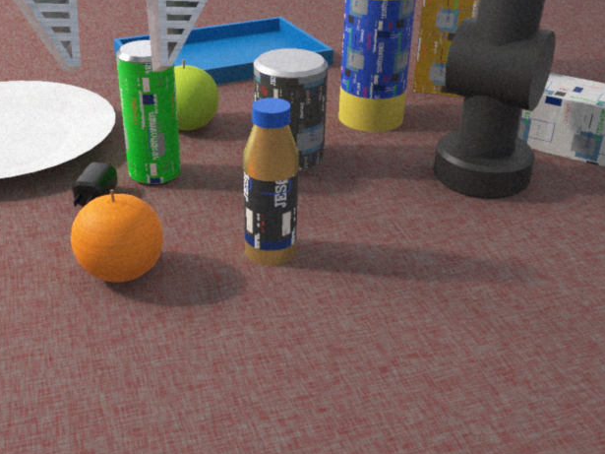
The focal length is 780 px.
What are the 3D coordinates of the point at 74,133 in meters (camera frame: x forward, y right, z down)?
(0.859, -0.254, -0.104)

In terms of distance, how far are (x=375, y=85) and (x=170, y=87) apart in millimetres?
247

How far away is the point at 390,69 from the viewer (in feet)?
2.821

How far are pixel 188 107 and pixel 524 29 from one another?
35.6 centimetres

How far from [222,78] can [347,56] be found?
0.207 meters

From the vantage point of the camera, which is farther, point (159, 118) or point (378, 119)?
point (378, 119)

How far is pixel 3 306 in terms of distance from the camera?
1.981ft

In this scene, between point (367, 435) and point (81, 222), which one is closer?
point (367, 435)

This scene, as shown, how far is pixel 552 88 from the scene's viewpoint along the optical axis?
2.780 ft

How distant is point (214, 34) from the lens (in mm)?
1147

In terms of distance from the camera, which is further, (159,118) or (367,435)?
(159,118)

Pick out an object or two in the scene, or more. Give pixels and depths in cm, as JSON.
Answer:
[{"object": "charger", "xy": [94, 183], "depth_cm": 72.1}, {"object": "box", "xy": [446, 8], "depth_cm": 93.8}, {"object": "can", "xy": [303, 94], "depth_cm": 75.7}, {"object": "bottle", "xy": [271, 184], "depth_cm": 62.1}]

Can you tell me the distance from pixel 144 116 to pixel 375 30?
27.1 centimetres

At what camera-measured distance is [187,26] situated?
279 mm

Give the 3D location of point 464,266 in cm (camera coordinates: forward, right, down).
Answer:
(66.9, 13.9, 3.4)

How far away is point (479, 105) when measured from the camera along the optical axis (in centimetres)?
74.4

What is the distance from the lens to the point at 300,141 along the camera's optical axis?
783 millimetres

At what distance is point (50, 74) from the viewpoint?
1.027m
